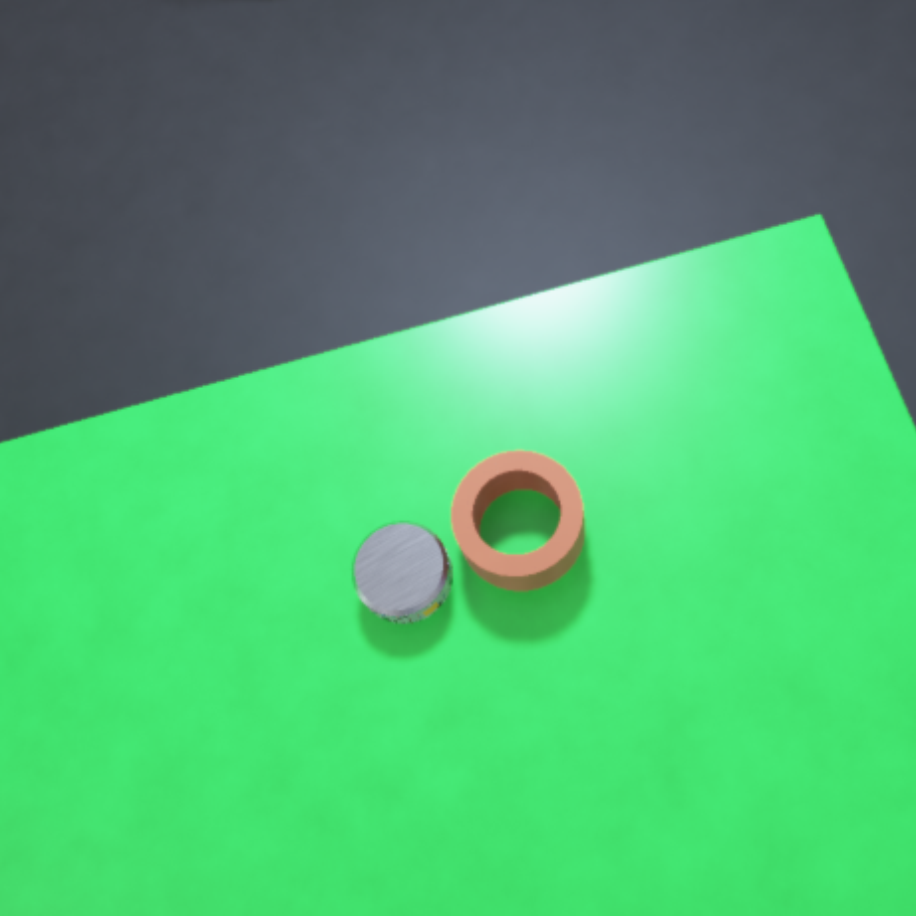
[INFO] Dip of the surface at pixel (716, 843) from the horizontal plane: 0°
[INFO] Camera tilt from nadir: 24°
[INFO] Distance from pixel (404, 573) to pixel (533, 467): 6 inches
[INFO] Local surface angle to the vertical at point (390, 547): 90°
